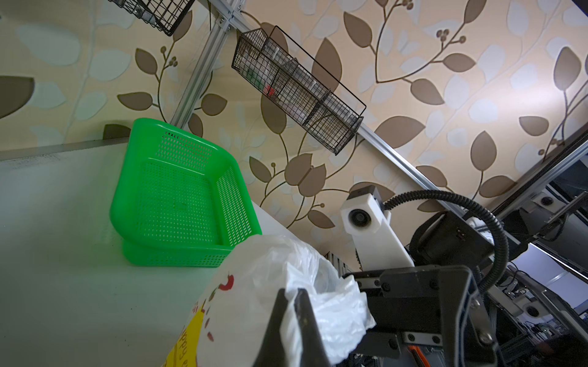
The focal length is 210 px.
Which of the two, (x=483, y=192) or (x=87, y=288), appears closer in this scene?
(x=87, y=288)

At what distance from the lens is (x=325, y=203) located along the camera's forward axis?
761 millimetres

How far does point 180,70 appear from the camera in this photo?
61.3 centimetres

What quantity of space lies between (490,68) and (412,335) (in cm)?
73.6

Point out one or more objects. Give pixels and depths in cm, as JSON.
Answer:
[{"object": "green perforated basket", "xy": [178, 197], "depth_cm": 51.0}]

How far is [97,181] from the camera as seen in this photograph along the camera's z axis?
411 mm

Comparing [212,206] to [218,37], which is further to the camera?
[218,37]

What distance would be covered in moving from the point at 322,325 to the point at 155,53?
0.652 m

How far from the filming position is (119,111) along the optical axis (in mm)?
512

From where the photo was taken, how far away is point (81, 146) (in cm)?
45.9

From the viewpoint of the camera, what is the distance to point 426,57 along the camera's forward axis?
591 mm

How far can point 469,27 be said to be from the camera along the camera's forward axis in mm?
559

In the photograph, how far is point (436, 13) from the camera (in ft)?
1.844

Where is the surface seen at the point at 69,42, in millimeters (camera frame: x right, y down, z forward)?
(-383, -225, 349)

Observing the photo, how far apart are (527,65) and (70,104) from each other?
1.112 meters

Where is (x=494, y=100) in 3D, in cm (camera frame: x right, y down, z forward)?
(58.8, -22.4, 59.7)

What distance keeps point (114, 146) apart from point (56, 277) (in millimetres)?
331

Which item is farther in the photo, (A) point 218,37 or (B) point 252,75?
(A) point 218,37
